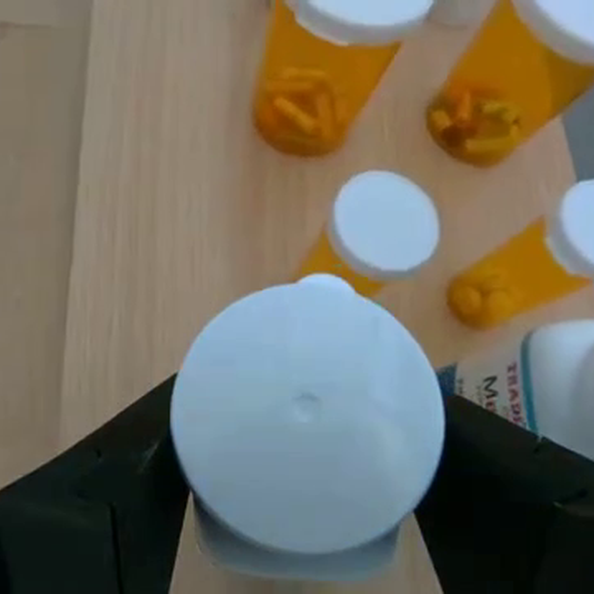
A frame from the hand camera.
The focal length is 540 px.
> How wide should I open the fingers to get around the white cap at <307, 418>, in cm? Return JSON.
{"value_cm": 4.0}
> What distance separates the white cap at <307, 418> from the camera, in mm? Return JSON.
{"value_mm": 78}
